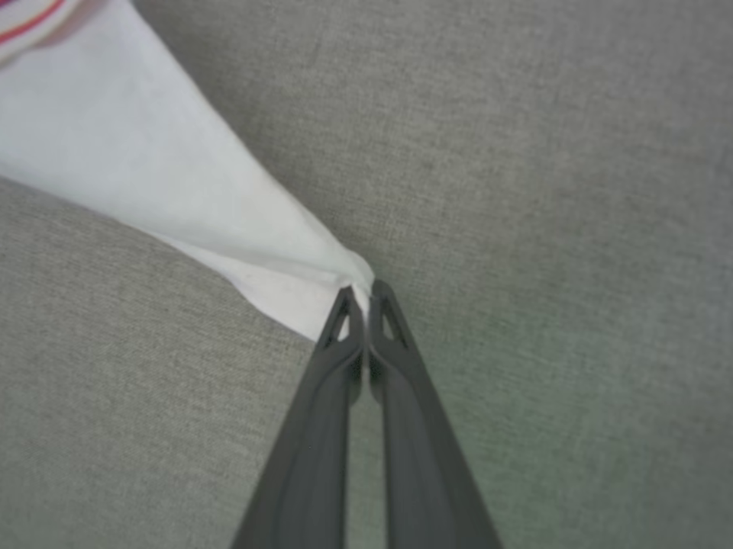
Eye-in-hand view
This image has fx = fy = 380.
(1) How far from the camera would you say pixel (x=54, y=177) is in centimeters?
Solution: 12.2 centimeters
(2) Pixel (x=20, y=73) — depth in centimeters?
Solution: 12.0 centimeters
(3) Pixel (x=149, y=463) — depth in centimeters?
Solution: 12.7 centimeters
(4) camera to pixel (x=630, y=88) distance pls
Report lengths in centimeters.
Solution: 11.3 centimeters
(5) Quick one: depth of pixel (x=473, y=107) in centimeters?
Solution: 11.6 centimeters
